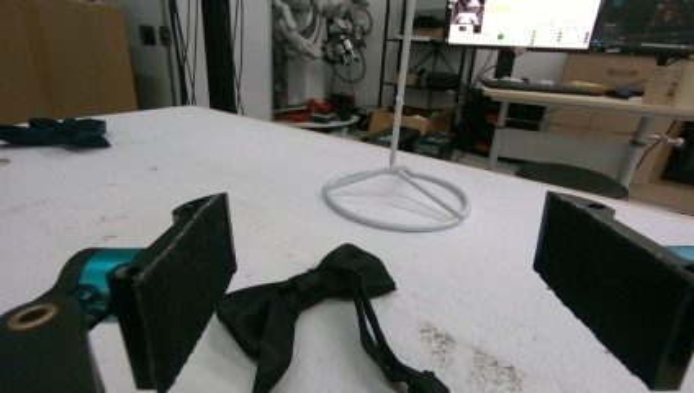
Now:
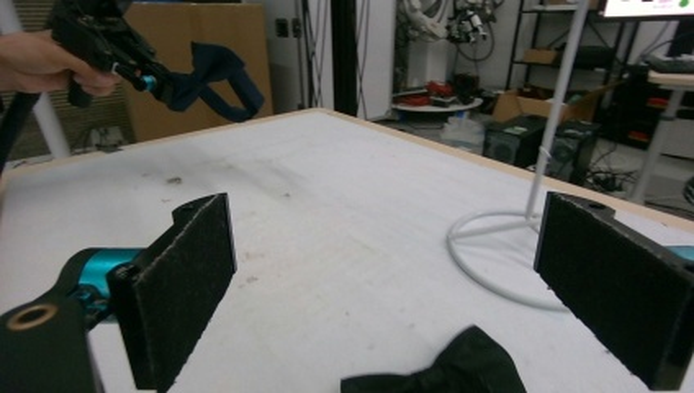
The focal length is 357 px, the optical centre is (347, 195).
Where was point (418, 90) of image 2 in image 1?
[298, 107]
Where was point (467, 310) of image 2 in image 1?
[342, 239]
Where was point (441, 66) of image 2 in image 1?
[319, 85]
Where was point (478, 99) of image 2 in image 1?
[355, 116]
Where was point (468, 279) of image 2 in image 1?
[344, 218]
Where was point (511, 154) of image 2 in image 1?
hidden
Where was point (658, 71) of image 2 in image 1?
[489, 86]
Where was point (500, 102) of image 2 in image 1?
[373, 118]
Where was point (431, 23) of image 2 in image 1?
[307, 44]
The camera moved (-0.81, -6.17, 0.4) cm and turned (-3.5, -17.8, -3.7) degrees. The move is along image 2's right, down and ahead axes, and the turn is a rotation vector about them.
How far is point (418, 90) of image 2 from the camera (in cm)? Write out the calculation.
Same point in image 1: (298, 107)
Lens distortion: small
With the camera's turn undone = (298, 107) rotated by (3.5, 17.8, 3.7) degrees = (417, 83)
Disparity in y = 83 - 90 = -7 px, too small to triangulate
Depth ≈ 309.0 cm
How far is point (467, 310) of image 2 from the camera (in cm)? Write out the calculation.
Same point in image 1: (342, 239)
Lens distortion: small
With the camera's turn undone = (342, 239) rotated by (3.5, 17.8, 3.7) degrees = (453, 222)
Disparity in y = 222 - 310 = -88 px
Pixels from centre = 222 - 195 = 27 px
Depth = (focal length × move down - pixels from centre × move ahead) / disparity = (357 × (-6.17) - 27 × 0.4) / (-88) = (-2202.69 - 10.8) / (-88) = -2213.49 / (-88) = 25.2 cm
